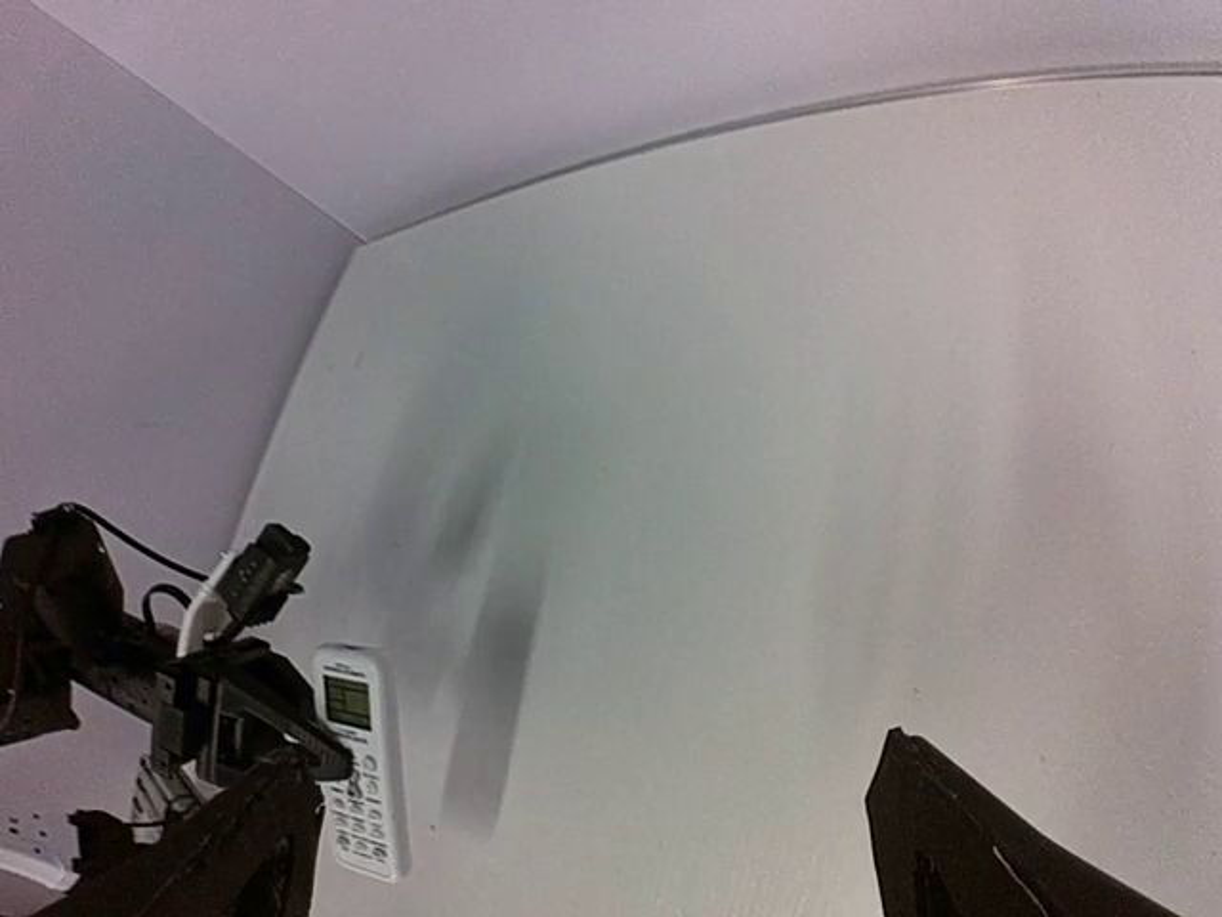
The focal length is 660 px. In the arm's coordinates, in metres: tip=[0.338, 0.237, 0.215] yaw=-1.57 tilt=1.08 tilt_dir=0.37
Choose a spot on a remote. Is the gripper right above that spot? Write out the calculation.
Remote: pixel (358, 763)
Spot straight below the gripper: (872, 771)
Error right in the image ~ -0.222 m
Error up in the image ~ 0.011 m
Image right, in the arm's axes = (cos(yaw), sin(yaw)) = (cos(-1.57), sin(-1.57)) = (0.001, -1.000)
Image up, in the arm's axes = (-sin(yaw), cos(yaw)) = (1.000, 0.001)
Move = error right * image right + error up * image up = -0.222 * (0.001, -1.000) + 0.011 * (1.000, 0.001) = (0.011, 0.222) m
Goal = tip + move = (0.338, 0.237) + (0.011, 0.222) = (0.349, 0.459) m
Distance to move = sqrt(0.011**2 + 0.222**2) = 0.222 m
Lined up (within 0.02 m)? 0.222 >= 0.02, so no
